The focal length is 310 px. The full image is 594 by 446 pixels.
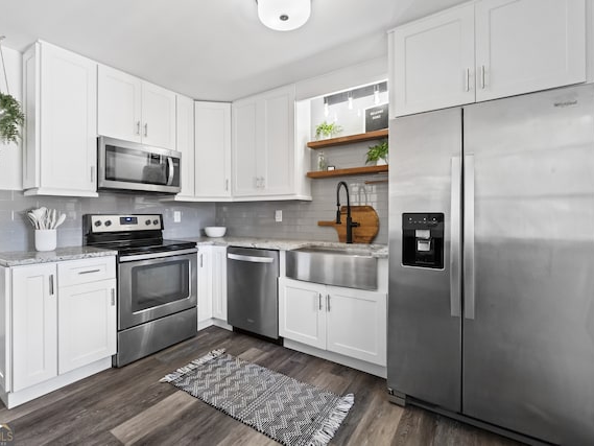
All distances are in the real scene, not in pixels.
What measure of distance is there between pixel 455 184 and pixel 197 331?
2.65 meters

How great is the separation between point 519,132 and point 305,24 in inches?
56.7

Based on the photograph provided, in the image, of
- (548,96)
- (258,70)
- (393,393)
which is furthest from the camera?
(258,70)

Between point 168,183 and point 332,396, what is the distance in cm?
234

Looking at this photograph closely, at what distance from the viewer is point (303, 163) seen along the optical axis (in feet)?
10.3

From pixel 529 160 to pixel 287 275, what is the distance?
184 cm

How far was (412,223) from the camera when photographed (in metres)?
1.90

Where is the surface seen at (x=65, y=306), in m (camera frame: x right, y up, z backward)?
(-1.58, -0.57, -2.04)

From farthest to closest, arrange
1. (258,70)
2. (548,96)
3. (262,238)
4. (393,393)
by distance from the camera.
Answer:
(262,238)
(258,70)
(393,393)
(548,96)

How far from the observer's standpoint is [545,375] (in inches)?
62.2

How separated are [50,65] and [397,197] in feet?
8.67

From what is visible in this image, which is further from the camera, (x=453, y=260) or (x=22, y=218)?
(x=22, y=218)

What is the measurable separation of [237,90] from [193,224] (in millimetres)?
1636

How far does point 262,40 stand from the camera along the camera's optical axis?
2.24 metres

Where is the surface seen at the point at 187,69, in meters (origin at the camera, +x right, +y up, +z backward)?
(-0.97, 1.35, -2.68)

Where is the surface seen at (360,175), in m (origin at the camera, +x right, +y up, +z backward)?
(0.60, 0.45, -3.00)

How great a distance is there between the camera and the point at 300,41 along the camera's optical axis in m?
2.26

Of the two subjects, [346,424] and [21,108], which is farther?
[21,108]

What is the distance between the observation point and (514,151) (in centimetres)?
164

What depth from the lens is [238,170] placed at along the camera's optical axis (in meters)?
3.40

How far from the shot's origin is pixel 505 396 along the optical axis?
167 centimetres

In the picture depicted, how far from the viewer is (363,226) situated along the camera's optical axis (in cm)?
295

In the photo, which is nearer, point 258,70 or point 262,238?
point 258,70
